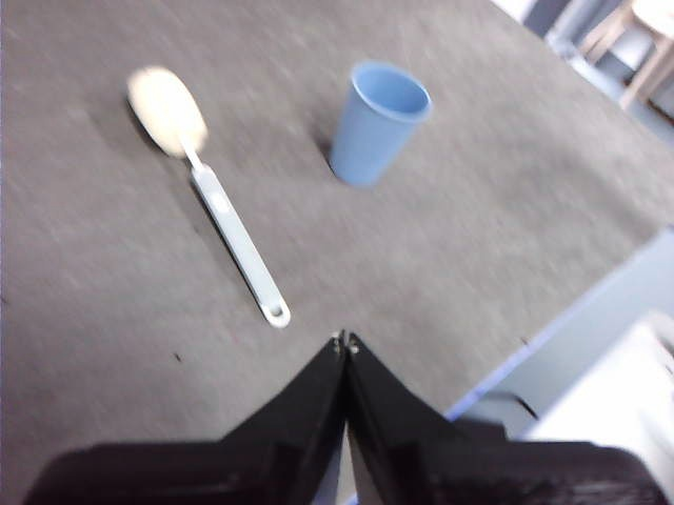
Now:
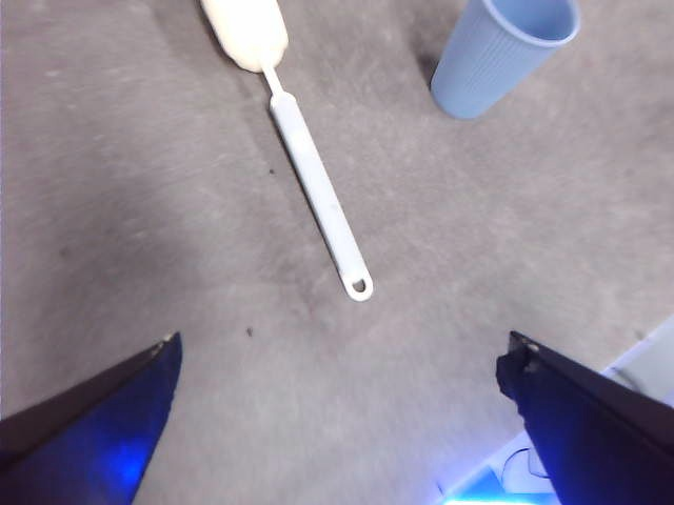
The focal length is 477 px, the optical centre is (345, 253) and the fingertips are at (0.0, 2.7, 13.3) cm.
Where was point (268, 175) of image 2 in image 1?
[192, 232]
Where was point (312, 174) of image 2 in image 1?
[231, 228]
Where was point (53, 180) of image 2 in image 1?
out of view
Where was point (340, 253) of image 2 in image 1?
[258, 289]
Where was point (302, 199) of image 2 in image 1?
[223, 248]
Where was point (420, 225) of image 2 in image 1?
[329, 265]
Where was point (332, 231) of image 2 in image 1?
[251, 272]
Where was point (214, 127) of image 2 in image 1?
[143, 198]
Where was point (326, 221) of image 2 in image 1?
[246, 264]
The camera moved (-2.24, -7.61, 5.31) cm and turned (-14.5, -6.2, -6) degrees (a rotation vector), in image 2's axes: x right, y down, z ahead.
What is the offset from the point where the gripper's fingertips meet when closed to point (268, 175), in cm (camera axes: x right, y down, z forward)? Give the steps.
Same point in image 1: (192, 232)
Lens distortion: small
Corrected for the turn = (192, 232) rotated by (14.5, 6.2, 6) degrees = (251, 96)
Shift in y = 96 - 175 = -79 px
Pixels from centre = 96 - 253 = -157 px
Depth = (focal length × move down - pixels from centre × move ahead) / shift = (477 × (-7.61) - (-157) × 5.31) / (-79) = (-3629.97 - (-833.67)) / (-79) = -2796.3 / (-79) = 35.4 cm
Right of the camera = (x - centre x) × depth / focal length = (268 - 345) × 35.4 / 477 = -5.7 cm
Down from the camera = (y - centre y) × depth / focal length = (175 - 253) × 35.4 / 477 = -5.8 cm
From the fingertips = (right, down, depth) - fingertips = (-5.7, -5.8, 35.4) - (0.0, 2.7, 13.3) = (-5.7, -8.5, 22.1) cm
Is that point where the fingertips would close? no
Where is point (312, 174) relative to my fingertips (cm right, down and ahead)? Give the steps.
Same point in image 1: (231, 228)
Lens distortion: small
Corrected for the turn = (231, 228) rotated by (14.5, 6.2, 6) degrees = (290, 95)
Shift in y = 95 - 174 = -79 px
Pixels from centre = 95 - 253 = -158 px
Depth = (focal length × move down - pixels from centre × move ahead) / shift = (477 × (-7.61) - (-158) × 5.31) / (-79) = (-3629.97 - (-838.98)) / (-79) = -2790.99 / (-79) = 35.3 cm
Right of the camera = (x - centre x) × depth / focal length = (312 - 345) × 35.3 / 477 = -2.4 cm
Down from the camera = (y - centre y) × depth / focal length = (174 - 253) × 35.3 / 477 = -5.8 cm
From the fingertips = (right, down, depth) - fingertips = (-2.4, -5.8, 35.3) - (0.0, 2.7, 13.3) = (-2.4, -8.5, 22.0) cm
Is that point where the fingertips would close? no
